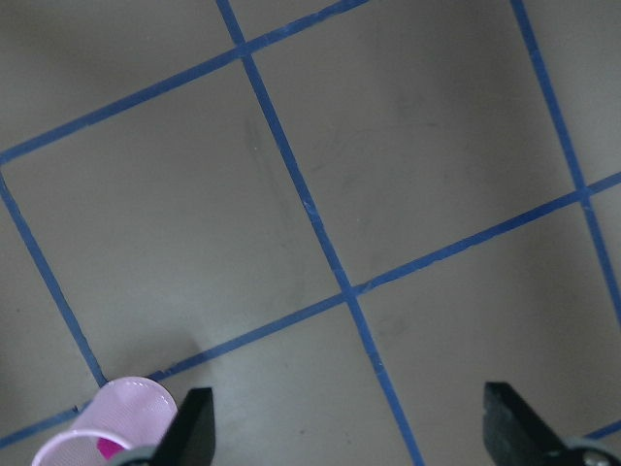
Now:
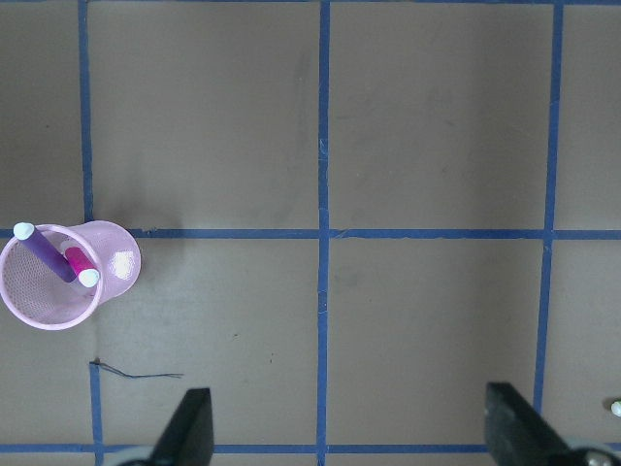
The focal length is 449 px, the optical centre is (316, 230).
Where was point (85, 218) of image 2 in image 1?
[99, 384]
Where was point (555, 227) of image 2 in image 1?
[587, 183]
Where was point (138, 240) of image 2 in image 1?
[162, 382]
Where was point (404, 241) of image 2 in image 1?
[434, 266]
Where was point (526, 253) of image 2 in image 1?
[566, 223]
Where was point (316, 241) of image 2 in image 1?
[344, 305]
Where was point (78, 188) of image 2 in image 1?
[78, 358]
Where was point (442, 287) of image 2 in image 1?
[494, 295]
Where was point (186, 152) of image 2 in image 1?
[171, 274]
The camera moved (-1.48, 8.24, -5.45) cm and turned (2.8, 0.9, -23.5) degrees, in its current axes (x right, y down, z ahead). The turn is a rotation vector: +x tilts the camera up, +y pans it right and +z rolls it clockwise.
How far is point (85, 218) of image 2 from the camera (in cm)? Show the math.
In image 1: (99, 384)
Lens distortion: small
Corrected for the turn = (99, 384) rotated by (-2.8, -0.9, 23.5) degrees = (39, 306)
Disparity in y = 306 - 218 = 88 px
Pixels from centre = 306 - 230 = 76 px
Depth = (focal length * move down - pixels from centre * move ahead) / disparity = (449 * 8.24 - 76 * (-5.45)) / 88 = (3699.76 - (-414.2)) / 88 = 4113.96 / 88 = 46.7 cm
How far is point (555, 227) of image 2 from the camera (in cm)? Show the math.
In image 1: (587, 183)
Lens distortion: small
Corrected for the turn = (587, 183) rotated by (-2.8, -0.9, 23.5) degrees = (570, 314)
Disparity in y = 314 - 227 = 87 px
Pixels from centre = 314 - 230 = 84 px
Depth = (focal length * move down - pixels from centre * move ahead) / disparity = (449 * 8.24 - 84 * (-5.45)) / 87 = (3699.76 - (-457.8)) / 87 = 4157.56 / 87 = 47.8 cm
